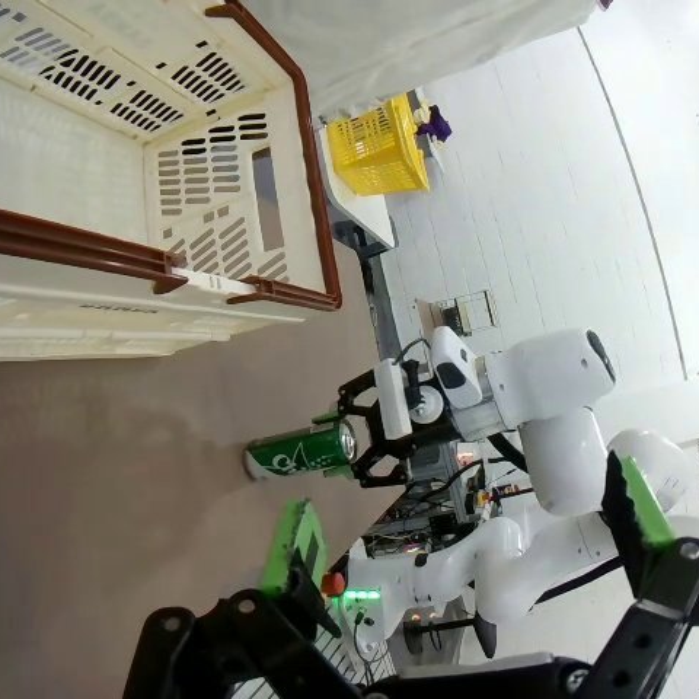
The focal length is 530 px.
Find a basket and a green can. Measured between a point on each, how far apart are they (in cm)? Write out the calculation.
Basket: pixel (376, 153), depth ≈ 117.5 cm
Green can: pixel (318, 447), depth ≈ 58.6 cm
Gap in the image plane ≈ 58.2 cm
Depth gap = 117.5 − 58.6 = 58.9 cm
Total distance = √(gap in the image plane² + depth gap²) = √(58.2² + 58.9²) = 82.8 cm
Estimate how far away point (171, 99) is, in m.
0.434
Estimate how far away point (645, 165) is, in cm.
366.3
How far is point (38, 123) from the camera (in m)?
0.342
